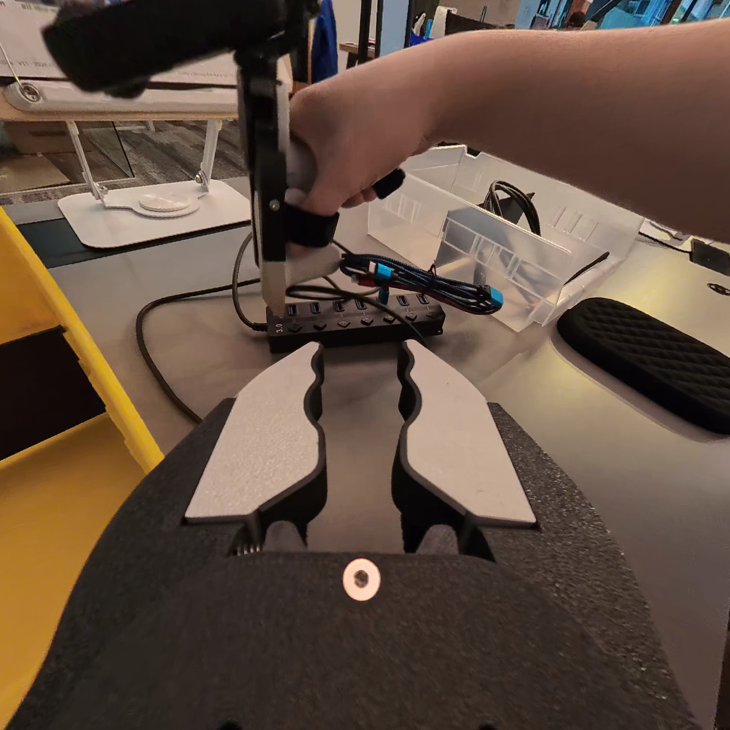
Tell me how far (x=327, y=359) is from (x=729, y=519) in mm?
330

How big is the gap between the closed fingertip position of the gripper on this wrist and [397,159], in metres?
0.133

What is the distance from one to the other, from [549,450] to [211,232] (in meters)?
0.464

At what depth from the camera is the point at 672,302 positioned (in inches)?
17.17

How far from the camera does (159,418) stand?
22.4cm

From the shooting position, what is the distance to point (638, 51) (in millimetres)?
155

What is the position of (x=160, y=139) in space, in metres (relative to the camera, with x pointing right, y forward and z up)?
(-1.886, 2.827, 2.079)

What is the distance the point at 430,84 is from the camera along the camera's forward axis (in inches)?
6.86

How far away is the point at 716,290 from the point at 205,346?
0.733 metres

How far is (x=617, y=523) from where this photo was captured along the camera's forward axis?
0.701 feet

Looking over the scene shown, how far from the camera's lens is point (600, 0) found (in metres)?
4.095

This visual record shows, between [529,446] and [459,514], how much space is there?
0.097ft

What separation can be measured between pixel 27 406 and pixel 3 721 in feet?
0.465

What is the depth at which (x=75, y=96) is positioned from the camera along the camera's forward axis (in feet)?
0.849

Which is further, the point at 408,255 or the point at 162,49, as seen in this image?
the point at 408,255

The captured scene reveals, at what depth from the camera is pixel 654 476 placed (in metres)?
0.243

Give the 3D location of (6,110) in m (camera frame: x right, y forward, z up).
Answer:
(-0.294, 0.251, 0.208)

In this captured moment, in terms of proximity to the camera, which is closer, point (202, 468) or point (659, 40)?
point (202, 468)

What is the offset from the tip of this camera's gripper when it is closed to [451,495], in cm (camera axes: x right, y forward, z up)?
(2.0, -7.7, -3.7)

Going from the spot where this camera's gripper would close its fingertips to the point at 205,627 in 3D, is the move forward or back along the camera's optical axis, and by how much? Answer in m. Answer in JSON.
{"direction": "back", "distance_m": 0.100}

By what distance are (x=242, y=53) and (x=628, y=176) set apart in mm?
224

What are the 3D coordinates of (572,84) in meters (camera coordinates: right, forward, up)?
(0.111, 0.164, 0.151)

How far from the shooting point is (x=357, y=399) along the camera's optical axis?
25.7cm

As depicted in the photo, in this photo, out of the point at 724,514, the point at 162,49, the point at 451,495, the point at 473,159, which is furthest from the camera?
the point at 473,159

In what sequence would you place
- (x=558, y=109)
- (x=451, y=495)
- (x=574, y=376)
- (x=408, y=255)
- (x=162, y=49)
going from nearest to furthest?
(x=451, y=495), (x=162, y=49), (x=558, y=109), (x=574, y=376), (x=408, y=255)

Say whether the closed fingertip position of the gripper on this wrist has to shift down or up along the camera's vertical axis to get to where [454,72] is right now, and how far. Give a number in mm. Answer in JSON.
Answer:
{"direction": "up", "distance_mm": 156}

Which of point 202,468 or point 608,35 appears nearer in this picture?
point 202,468
